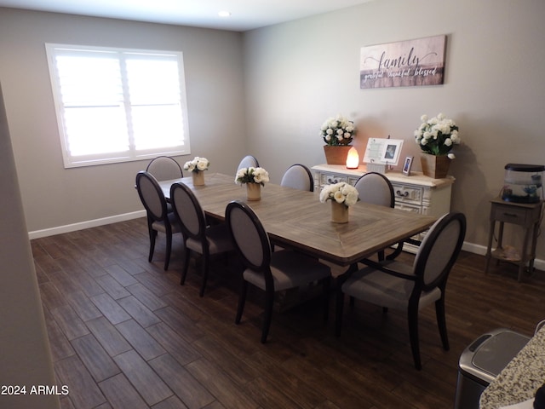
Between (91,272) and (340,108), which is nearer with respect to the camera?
(91,272)

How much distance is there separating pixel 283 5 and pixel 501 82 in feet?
7.87

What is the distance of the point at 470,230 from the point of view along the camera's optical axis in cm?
383

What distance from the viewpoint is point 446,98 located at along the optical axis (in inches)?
148

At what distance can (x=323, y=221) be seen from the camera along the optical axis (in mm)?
2605

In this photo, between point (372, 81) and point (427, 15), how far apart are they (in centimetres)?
83

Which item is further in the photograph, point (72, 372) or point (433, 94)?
point (433, 94)

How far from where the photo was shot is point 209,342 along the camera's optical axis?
8.16 feet

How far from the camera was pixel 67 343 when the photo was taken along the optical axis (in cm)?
251

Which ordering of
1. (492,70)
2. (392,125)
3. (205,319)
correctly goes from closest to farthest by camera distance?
(205,319) < (492,70) < (392,125)

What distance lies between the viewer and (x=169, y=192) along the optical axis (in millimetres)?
3660

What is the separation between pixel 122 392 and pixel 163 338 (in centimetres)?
50

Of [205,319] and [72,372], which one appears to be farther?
[205,319]

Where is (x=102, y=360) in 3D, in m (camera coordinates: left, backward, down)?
(1.05, -2.34, 0.96)

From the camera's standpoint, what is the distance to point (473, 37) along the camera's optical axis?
3.48 m

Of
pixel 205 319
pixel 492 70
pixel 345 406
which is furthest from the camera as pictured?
pixel 492 70

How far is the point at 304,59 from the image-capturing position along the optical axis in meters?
5.07

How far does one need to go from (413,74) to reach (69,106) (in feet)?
13.0

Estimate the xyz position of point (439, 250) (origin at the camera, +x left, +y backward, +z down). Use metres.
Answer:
(-0.92, -2.09, 0.26)

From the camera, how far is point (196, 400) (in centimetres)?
200

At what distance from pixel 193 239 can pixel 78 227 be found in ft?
8.12

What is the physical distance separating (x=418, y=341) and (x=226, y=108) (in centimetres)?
469

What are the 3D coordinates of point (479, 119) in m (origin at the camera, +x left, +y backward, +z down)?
(-1.94, -3.56, -0.79)
